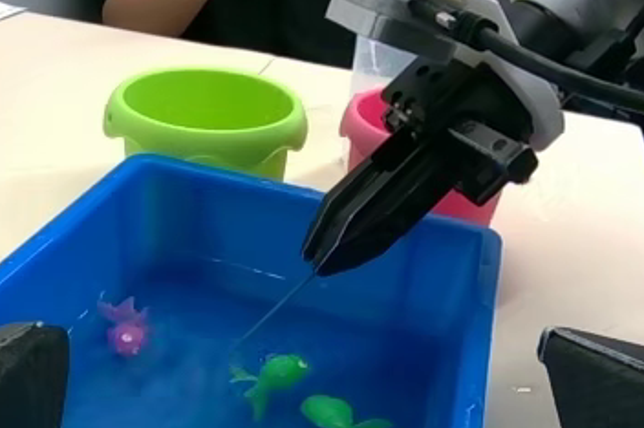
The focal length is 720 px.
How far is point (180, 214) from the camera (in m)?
0.38
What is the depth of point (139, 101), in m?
0.45
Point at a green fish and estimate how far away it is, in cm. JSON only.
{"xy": [330, 414], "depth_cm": 31.5}
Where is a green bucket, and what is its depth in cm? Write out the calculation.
Position in the image: (211, 134)
Edges: (109, 100), (305, 133)
Span in the image = √((305 - 109)² + (133 - 100)²) = 199 px
Real span ≈ 11.6 cm
Distance from the camera = focal length · real span / span in the image = 720 · 11.6 / 199 = 42.0 cm
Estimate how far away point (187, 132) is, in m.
0.40
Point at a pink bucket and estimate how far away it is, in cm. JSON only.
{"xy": [363, 125], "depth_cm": 41.8}
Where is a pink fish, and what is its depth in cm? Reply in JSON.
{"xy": [130, 326], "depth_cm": 35.0}
